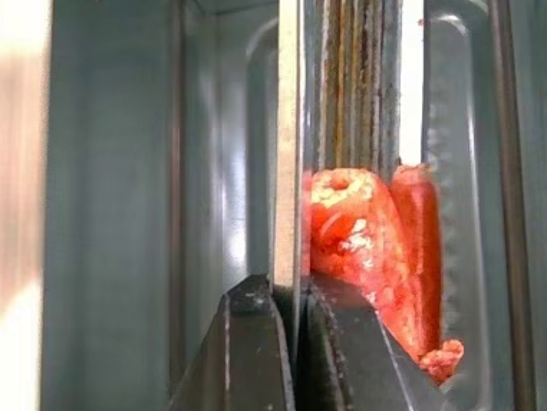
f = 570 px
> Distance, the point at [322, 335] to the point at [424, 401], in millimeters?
about 14 millimeters
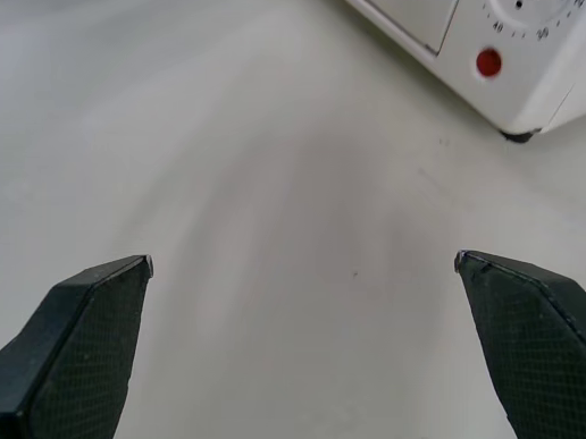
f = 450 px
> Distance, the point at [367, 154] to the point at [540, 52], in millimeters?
about 81 millimeters
